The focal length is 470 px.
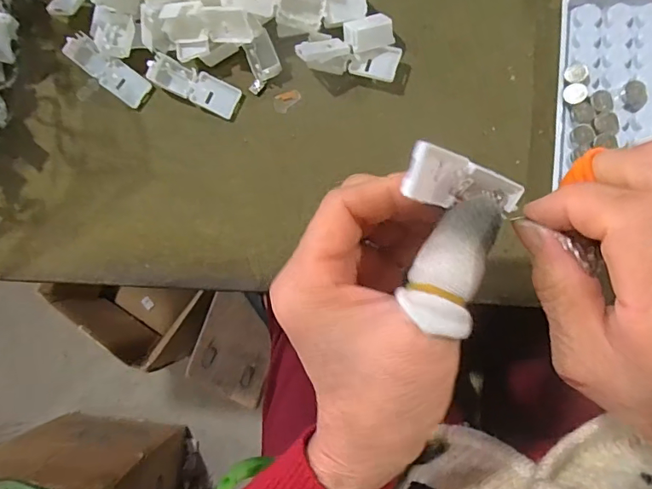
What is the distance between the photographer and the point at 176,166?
0.972 ft

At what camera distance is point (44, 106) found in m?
0.312

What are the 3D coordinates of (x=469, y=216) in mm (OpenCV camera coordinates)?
(52, -10, 172)

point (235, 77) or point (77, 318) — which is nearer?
point (235, 77)

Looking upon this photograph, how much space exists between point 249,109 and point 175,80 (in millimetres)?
50

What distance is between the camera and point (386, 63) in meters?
0.270

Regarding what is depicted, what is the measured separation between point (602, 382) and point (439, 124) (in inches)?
6.41

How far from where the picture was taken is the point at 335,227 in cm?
17.2

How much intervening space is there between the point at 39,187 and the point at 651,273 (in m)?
0.332

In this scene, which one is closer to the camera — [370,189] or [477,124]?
[370,189]

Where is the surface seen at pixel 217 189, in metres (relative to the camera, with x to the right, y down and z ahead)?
(-0.066, -0.033, 0.288)

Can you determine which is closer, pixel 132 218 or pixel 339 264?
pixel 339 264

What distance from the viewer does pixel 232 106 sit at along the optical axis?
29.0 cm

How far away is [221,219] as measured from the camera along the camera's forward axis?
0.286 m

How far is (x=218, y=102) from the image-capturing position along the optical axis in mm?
290

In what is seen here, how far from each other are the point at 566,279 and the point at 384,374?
0.241ft

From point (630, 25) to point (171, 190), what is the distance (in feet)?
0.903

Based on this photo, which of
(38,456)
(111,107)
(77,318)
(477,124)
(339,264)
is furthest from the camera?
(77,318)

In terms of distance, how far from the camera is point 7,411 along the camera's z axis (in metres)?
1.034

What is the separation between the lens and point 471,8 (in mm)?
276

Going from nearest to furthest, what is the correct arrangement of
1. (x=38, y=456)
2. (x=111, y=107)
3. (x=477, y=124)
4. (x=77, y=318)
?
(x=477, y=124)
(x=111, y=107)
(x=38, y=456)
(x=77, y=318)

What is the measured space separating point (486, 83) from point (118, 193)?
0.233 m

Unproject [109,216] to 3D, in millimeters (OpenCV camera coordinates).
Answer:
(-136, -17, 297)
